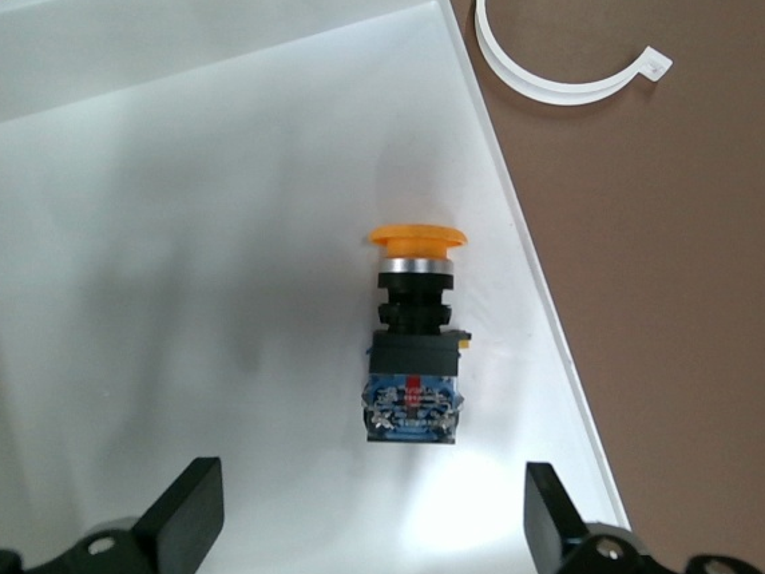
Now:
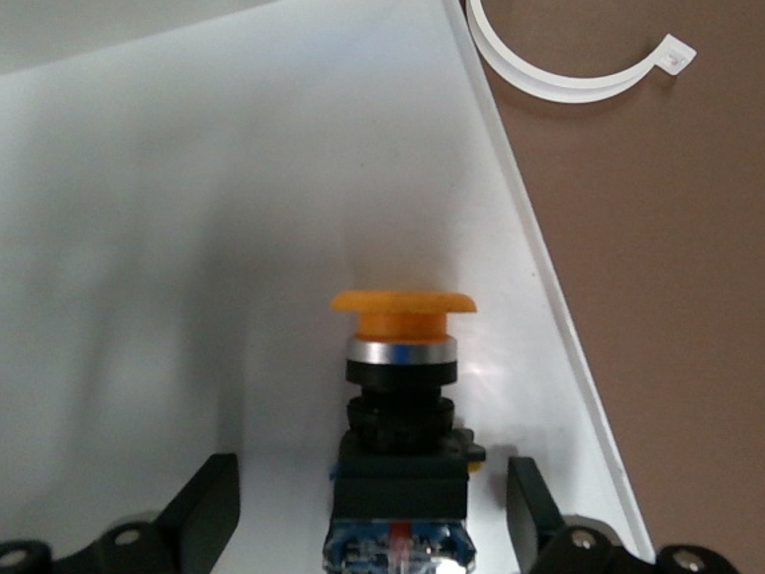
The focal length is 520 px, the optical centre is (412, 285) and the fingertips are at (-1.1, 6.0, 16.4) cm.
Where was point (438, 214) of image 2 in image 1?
[442, 181]
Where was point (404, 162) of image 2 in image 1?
[418, 144]
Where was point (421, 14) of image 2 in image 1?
[432, 39]
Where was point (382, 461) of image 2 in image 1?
[402, 337]
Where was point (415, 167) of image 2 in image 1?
[426, 148]
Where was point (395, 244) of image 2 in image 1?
[411, 200]
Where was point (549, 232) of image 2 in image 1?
[529, 201]
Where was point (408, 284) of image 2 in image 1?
[420, 222]
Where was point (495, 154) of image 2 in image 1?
[485, 138]
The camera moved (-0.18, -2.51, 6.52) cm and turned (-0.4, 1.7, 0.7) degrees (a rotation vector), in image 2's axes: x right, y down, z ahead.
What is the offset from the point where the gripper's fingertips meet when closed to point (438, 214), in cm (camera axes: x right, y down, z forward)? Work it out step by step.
In image 1: (442, 181)
Lens distortion: small
Corrected for the turn = (442, 181) rotated by (0.4, -1.7, -0.7) degrees = (425, 177)
Disparity in y = 177 − 214 = -37 px
Pixels from centre = 177 − 285 = -108 px
Depth = (focal length × move down − pixels from centre × move ahead) / disparity = (520 × (-2.51) − (-108) × 6.52) / (-37) = (-1305.2 − (-704.16)) / (-37) = -601.04 / (-37) = 16.2 cm
Right of the camera = (x − centre x) × depth / focal length = (438 − 412) × 16.2 / 520 = 0.8 cm
Down from the camera = (y − centre y) × depth / focal length = (214 − 285) × 16.2 / 520 = -2.2 cm
Offset = (right, down, depth) − fingertips = (0.8, -2.2, 16.2) − (-1.1, 6.0, 16.4) = (1.9, -8.2, -0.2) cm
If I closed now, would that point be between the fingertips? no
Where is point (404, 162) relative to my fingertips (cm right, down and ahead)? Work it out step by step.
In image 1: (418, 144)
Lens distortion: small
Corrected for the turn = (418, 144) rotated by (0.4, -1.7, -0.7) degrees = (401, 140)
Disparity in y = 140 − 162 = -22 px
Pixels from centre = 140 − 285 = -145 px
Depth = (focal length × move down − pixels from centre × move ahead) / disparity = (520 × (-2.51) − (-145) × 6.52) / (-22) = (-1305.2 − (-945.4)) / (-22) = -359.8 / (-22) = 16.4 cm
Right of the camera = (x − centre x) × depth / focal length = (404 − 412) × 16.4 / 520 = -0.3 cm
Down from the camera = (y − centre y) × depth / focal length = (162 − 285) × 16.4 / 520 = -3.9 cm
Offset = (right, down, depth) − fingertips = (-0.3, -3.9, 16.4) − (-1.1, 6.0, 16.4) = (0.8, -9.9, 0.0) cm
If I closed now, would that point be between the fingertips? no
